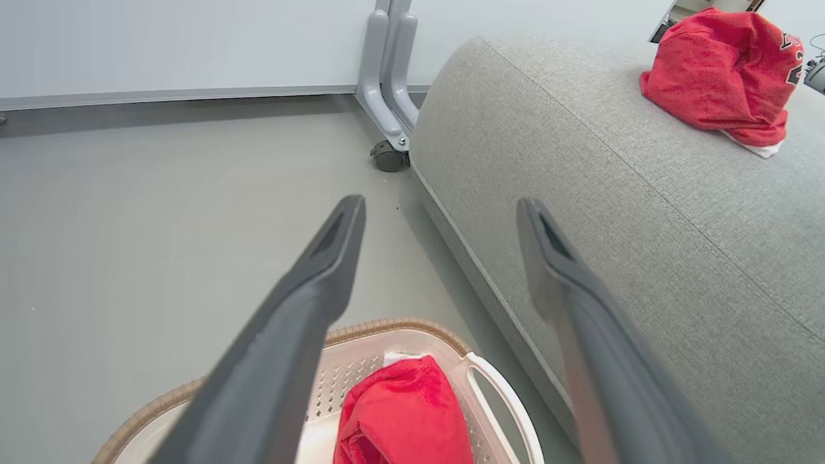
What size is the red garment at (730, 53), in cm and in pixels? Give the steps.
Real size ≈ 11.3 cm
Edge pixels: (705, 128), (745, 12)
Size in the image = √((745 - 705)² + (128 - 12)²) = 123 px
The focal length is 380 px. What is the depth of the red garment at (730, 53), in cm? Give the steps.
Distance from the camera = focal length × real size / size in the image = 380 × 11.3 / 123 = 34.9 cm
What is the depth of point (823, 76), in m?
1.80
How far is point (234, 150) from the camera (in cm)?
66.0
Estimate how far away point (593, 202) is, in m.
0.34
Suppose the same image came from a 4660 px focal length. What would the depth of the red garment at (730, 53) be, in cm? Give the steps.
Distance from the camera = focal length × real size / size in the image = 4660 × 11.3 / 123 = 428.1 cm
